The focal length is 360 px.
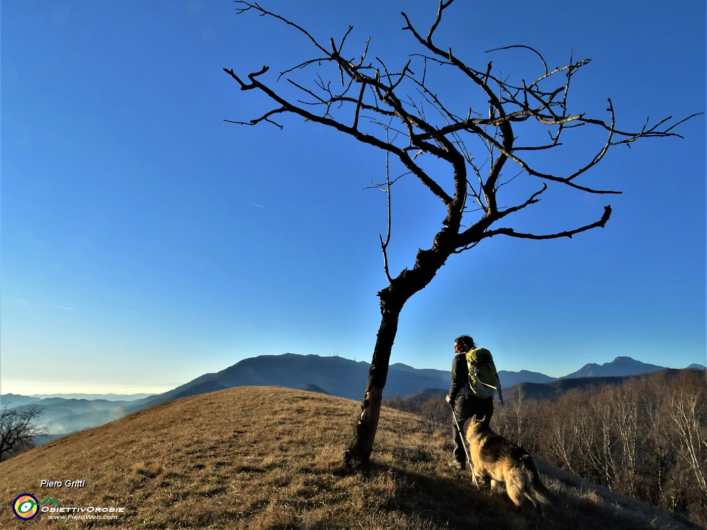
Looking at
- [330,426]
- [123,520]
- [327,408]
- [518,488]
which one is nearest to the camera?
[518,488]

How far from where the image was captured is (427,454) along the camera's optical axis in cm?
887

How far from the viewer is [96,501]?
292 inches

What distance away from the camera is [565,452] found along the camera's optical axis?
160ft

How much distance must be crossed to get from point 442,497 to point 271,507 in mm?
2785

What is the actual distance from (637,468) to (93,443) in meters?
61.8

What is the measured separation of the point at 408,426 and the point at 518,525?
9208 mm

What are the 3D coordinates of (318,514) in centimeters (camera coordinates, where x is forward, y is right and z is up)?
(525, -50, -364)

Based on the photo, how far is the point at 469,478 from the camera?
6.85 meters

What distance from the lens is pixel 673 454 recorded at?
46094mm

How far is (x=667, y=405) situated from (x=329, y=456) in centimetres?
8823

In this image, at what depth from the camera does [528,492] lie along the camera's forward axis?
523cm

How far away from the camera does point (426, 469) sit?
7.36 meters

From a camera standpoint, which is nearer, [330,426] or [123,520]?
[123,520]

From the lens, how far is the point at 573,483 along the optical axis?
9.92 meters

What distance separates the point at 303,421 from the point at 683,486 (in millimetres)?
42640

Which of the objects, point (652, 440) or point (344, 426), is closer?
point (344, 426)

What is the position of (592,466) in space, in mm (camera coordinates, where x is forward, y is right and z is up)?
(41656, 27595, -23332)

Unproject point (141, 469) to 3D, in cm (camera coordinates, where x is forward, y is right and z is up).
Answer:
(891, -524, -506)

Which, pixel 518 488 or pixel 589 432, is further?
pixel 589 432

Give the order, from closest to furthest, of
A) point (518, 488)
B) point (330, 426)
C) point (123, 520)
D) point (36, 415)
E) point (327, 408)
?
point (518, 488), point (123, 520), point (330, 426), point (327, 408), point (36, 415)

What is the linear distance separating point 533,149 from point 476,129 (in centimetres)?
129

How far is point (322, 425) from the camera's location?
1247 centimetres
